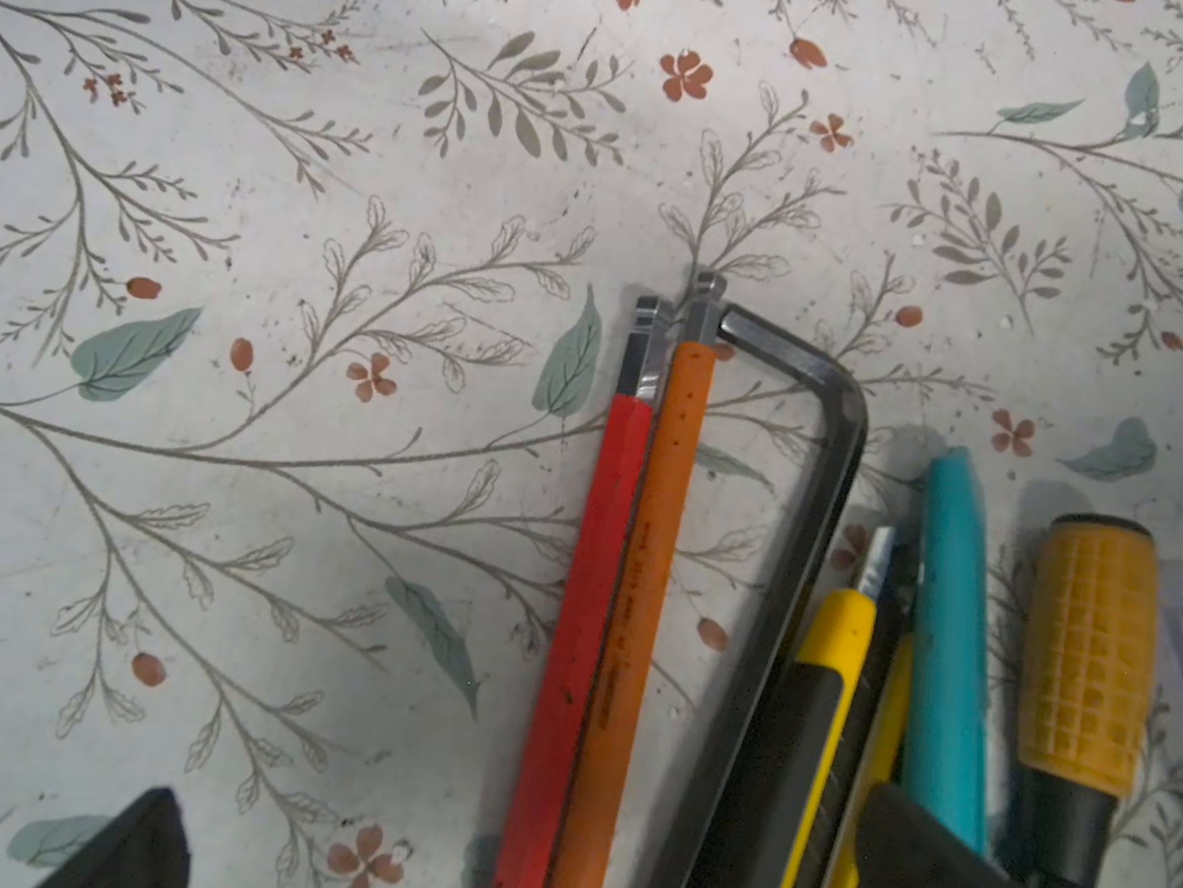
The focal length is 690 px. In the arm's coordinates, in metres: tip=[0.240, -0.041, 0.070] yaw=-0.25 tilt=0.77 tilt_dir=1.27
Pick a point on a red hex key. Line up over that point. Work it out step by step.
Red hex key: at (566, 671)
Spot straight below the gripper: (496, 767)
Gap right in the image ≈ 0.016 m
Gap up in the image ≈ 0.019 m
Image right, in the arm's axes = (cos(yaw), sin(yaw)) = (cos(-0.25), sin(-0.25)) = (0.969, -0.247)
Image up, in the arm's axes = (-sin(yaw), cos(yaw)) = (0.247, 0.969)
Move = gap right × image right + gap up × image up = 0.016 × (0.969, -0.247) + 0.019 × (0.247, 0.969) = (0.020, 0.014) m
Target = tip + move = (0.240, -0.041) + (0.020, 0.014) = (0.260, -0.027) m
Distance to move = √(0.020² + 0.014²) = 0.024 m
Lined up to begin with (within 0.02 m)? 0.024 ≥ 0.02, so no
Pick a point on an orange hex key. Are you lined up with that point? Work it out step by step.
Orange hex key: at (640, 618)
Spot straight below the gripper: (496, 767)
Gap right in the image ≈ 0.033 m
Gap up in the image ≈ 0.030 m
Image right, in the arm's axes = (cos(yaw), sin(yaw)) = (cos(-0.25), sin(-0.25)) = (0.969, -0.247)
Image up, in the arm's axes = (-sin(yaw), cos(yaw)) = (0.247, 0.969)
Move = gap right × image right + gap up × image up = 0.033 × (0.969, -0.247) + 0.030 × (0.247, 0.969) = (0.039, 0.021) m
Target = tip + move = (0.240, -0.041) + (0.039, 0.021) = (0.279, -0.020) m
Distance to move = √(0.039² + 0.021²) = 0.044 m
Lined up (within 0.02 m)? 0.044 ≥ 0.02, so no
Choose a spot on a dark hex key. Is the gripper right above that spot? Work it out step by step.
Dark hex key: at (829, 494)
Spot straight below the gripper: (496, 767)
Gap right in the image ≈ 0.081 m
Gap up in the image ≈ 0.058 m
Image right, in the arm's axes = (cos(yaw), sin(yaw)) = (cos(-0.25), sin(-0.25)) = (0.969, -0.247)
Image up, in the arm's axes = (-sin(yaw), cos(yaw)) = (0.247, 0.969)
Move = gap right × image right + gap up × image up = 0.081 × (0.969, -0.247) + 0.058 × (0.247, 0.969) = (0.093, 0.036) m
Target = tip + move = (0.240, -0.041) + (0.093, 0.036) = (0.333, -0.005) m
Distance to move = √(0.093² + 0.036²) = 0.100 m
Lined up (within 0.02 m)? 0.100 ≥ 0.02, so no
